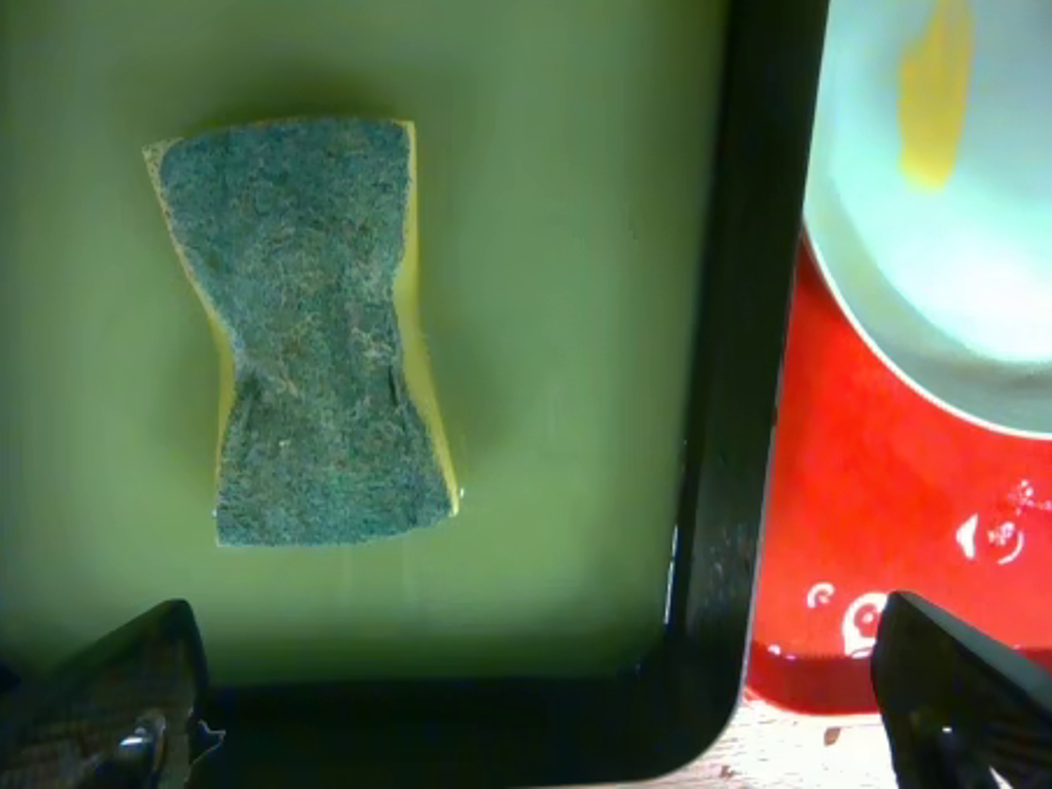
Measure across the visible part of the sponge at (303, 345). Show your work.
True span ≈ 9.1 cm
Edge pixels: (278, 122), (327, 545)
Span in pixels = √((327 - 278)² + (545 - 122)²) = 426 px
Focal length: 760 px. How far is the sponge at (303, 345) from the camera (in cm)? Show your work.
Distance = focal length · true span / span in pixels = 760 · 9.1 / 426 = 16.2 cm
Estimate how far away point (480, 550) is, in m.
0.20
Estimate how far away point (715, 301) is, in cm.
19.3
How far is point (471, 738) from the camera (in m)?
0.19
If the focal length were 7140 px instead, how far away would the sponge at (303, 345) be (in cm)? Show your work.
Distance = focal length · true span / span in pixels = 7140 · 9.1 / 426 = 152.5 cm
